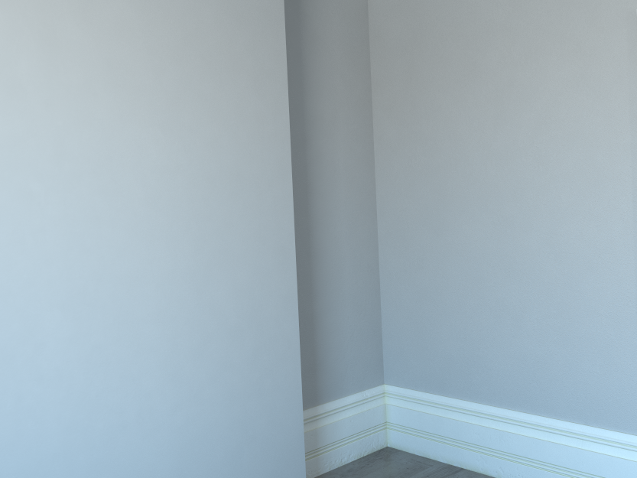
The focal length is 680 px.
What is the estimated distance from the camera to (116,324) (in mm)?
2559

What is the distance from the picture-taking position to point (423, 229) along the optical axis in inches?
149

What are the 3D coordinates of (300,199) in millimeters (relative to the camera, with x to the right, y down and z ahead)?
(-98, -207, 3593)

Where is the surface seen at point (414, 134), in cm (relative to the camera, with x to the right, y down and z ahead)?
(54, -59, 378)

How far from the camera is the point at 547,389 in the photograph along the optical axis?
332 centimetres

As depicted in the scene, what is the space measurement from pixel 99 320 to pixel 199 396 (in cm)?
57

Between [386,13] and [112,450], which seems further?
[386,13]

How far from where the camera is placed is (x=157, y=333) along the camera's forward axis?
2.68m

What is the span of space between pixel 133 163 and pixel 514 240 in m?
1.89

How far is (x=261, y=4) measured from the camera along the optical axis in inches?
120

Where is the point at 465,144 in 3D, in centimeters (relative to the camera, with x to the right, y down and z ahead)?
(77, -49, 356)

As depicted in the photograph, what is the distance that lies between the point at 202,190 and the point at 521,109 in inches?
63.6

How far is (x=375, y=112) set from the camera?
398 centimetres

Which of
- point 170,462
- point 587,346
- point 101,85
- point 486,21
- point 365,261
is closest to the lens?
point 101,85

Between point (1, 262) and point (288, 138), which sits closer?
point (1, 262)

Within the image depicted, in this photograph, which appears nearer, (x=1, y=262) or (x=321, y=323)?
(x=1, y=262)

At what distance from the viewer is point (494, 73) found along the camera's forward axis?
3405 mm

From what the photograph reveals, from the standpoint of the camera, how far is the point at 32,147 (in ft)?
7.66

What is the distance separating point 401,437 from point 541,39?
2.29 meters

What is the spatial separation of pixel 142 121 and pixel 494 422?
7.53ft

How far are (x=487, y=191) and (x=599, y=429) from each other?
124 cm

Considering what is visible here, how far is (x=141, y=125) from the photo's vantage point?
2.63m

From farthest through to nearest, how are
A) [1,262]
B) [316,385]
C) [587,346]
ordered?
1. [316,385]
2. [587,346]
3. [1,262]
